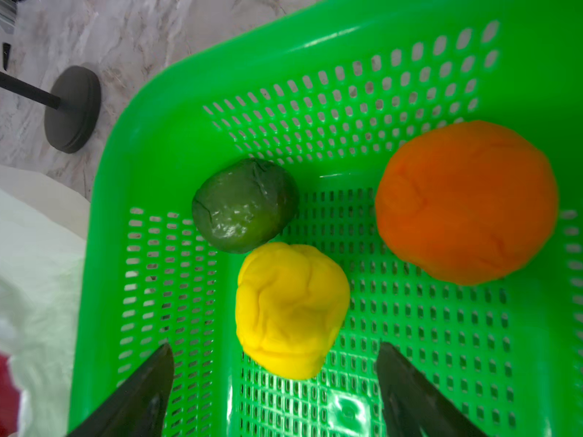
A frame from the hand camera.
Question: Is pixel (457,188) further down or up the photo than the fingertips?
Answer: up

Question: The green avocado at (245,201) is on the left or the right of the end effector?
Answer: left

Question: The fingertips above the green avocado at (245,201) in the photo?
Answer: no

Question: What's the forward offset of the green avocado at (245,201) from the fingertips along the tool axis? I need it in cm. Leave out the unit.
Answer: 7.7

